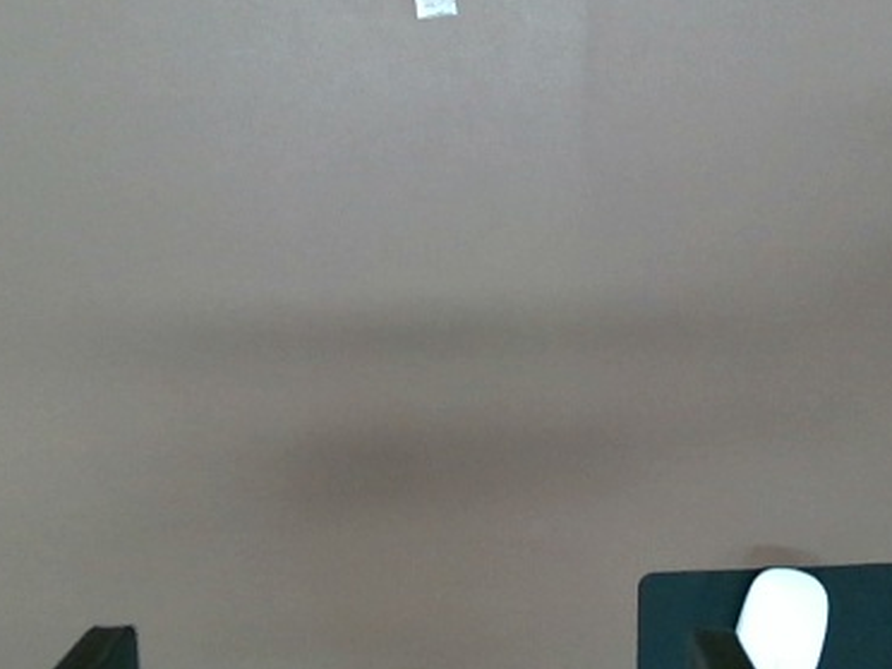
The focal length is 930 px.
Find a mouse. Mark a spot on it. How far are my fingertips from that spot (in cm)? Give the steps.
Where the fingertips would meet: at (414, 649), depth: about 16.4 cm
Mouse: at (782, 624), depth: about 62.4 cm
Ahead = object depth - fingertip depth = 62.4 - 16.4 = 46.0 cm
Right of the fingertips: about 21.9 cm
Down from the fingertips: about 15.8 cm
Distance = sqrt(ahead^2 + right^2 + down^2) = sqrt(46.0^2 + 21.9^2 + 15.8^2) = 53.3 cm
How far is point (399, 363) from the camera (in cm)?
59.9
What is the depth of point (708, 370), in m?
0.605
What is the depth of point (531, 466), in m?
0.615
